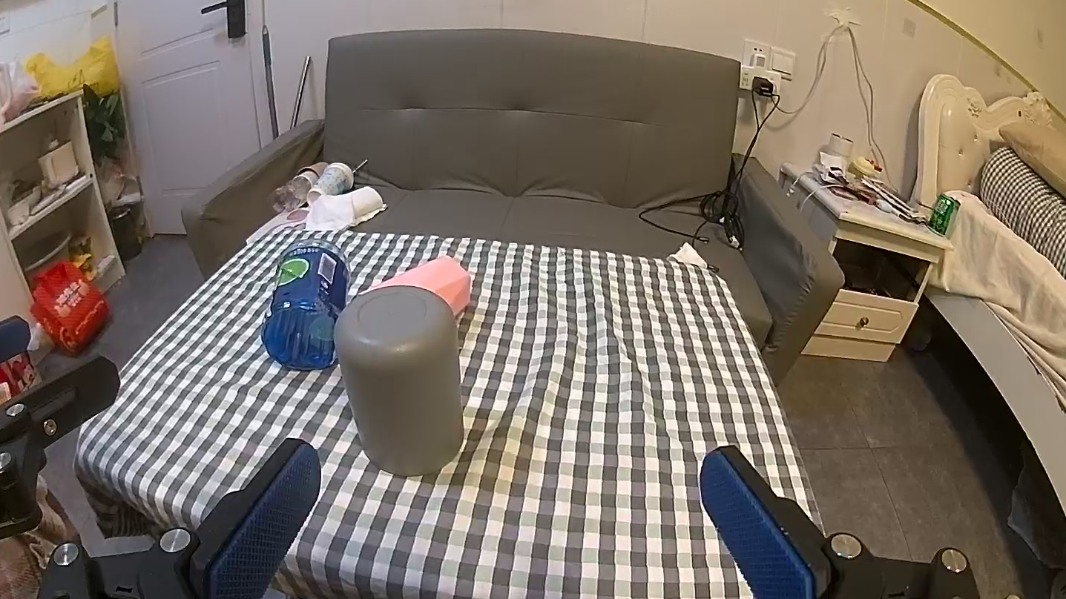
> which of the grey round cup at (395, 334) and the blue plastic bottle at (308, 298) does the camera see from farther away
the blue plastic bottle
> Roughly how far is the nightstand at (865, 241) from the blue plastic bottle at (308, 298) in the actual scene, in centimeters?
approximately 121.5 cm
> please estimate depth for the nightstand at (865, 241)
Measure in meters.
approximately 0.907 m
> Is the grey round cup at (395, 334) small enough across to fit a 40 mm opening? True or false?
false
